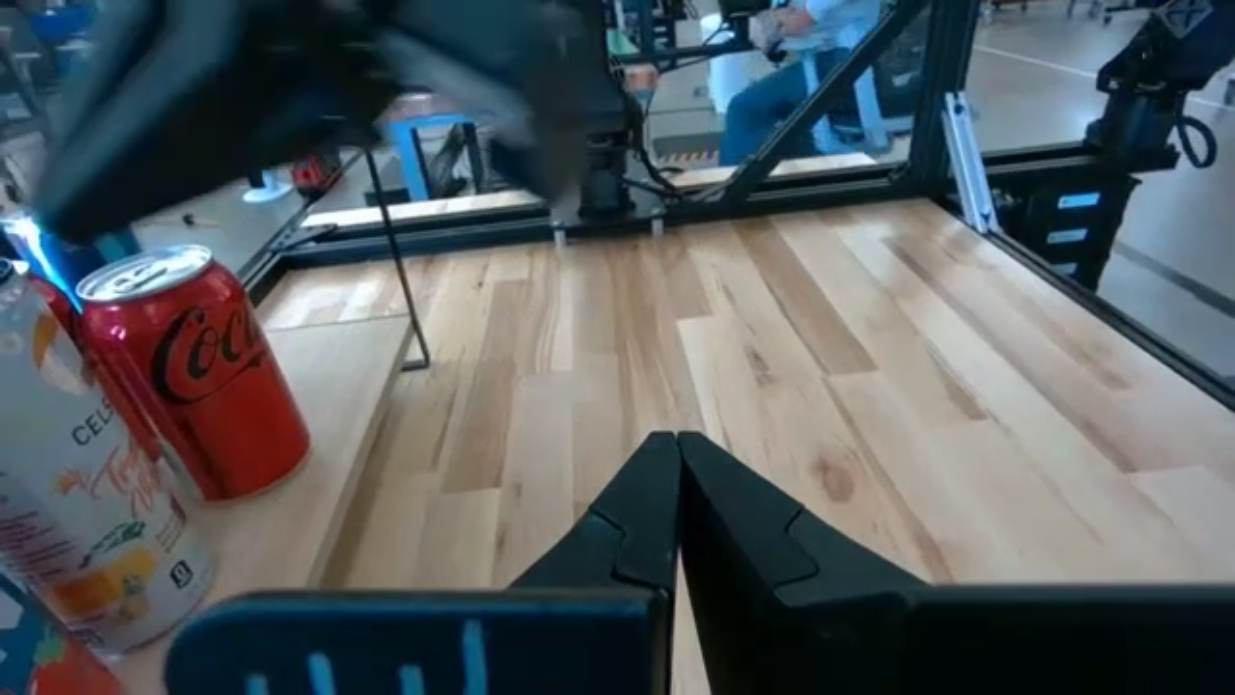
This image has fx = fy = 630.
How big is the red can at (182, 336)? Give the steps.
Physical span ≈ 12.7 cm
Endpoints: (127, 260), (283, 476)
Apparent span = √((283 − 127)² + (476 − 260)²) = 266 px
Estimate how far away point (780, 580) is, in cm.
5.9
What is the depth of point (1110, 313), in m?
0.47
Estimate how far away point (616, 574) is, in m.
0.06
